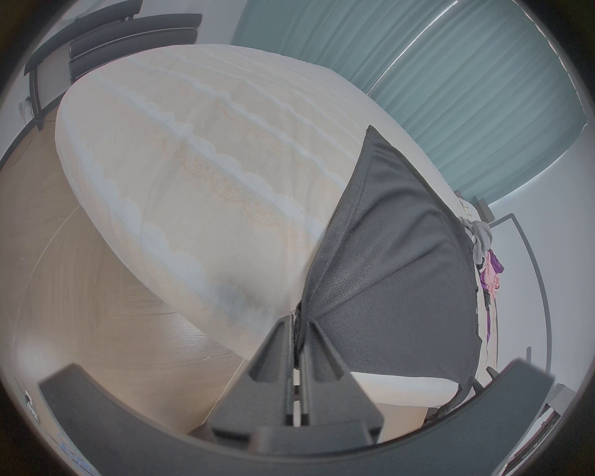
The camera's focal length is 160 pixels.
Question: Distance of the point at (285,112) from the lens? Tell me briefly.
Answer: The depth is 183 millimeters.

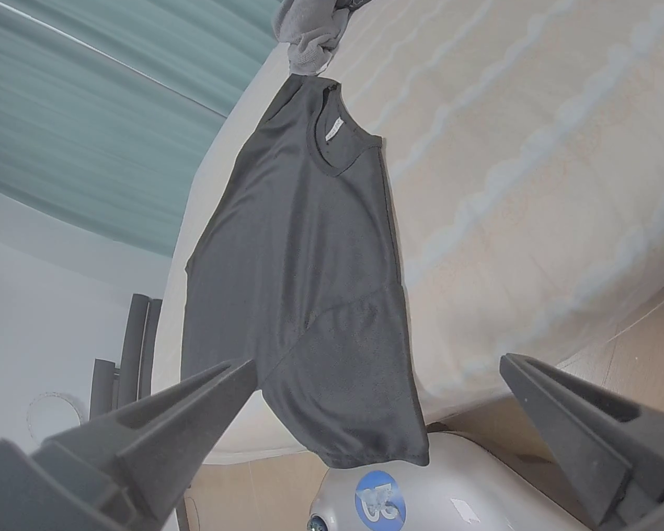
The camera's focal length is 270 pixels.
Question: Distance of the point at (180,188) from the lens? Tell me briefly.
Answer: The depth is 2008 millimeters.

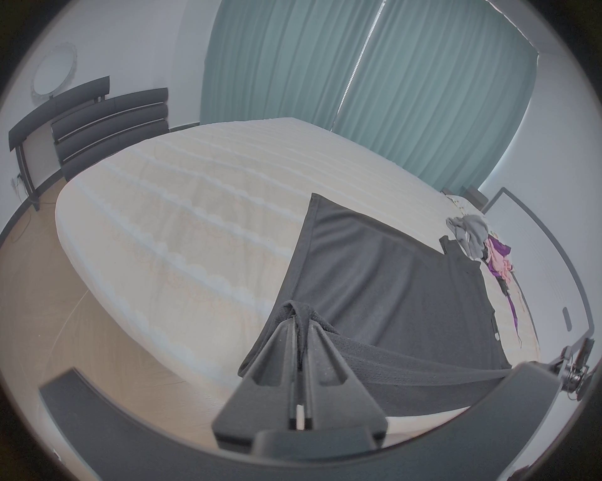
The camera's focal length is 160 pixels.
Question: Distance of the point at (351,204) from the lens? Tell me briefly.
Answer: The depth is 356 millimeters.

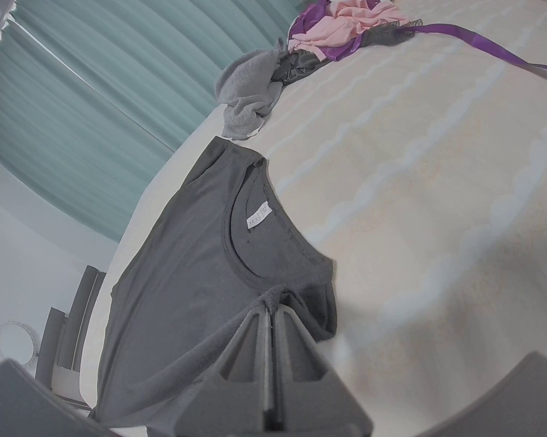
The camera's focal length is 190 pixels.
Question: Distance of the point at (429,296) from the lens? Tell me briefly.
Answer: The depth is 77 millimeters.

